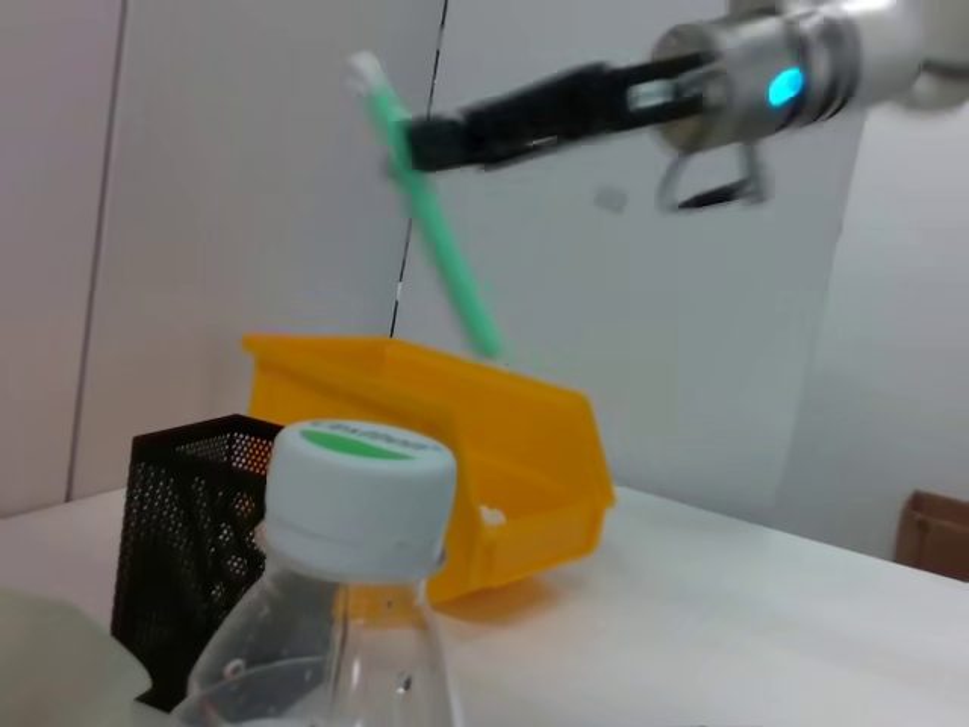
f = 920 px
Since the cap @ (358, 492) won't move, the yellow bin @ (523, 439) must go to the left in the image to meet it.
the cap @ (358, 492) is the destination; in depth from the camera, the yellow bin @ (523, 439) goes closer
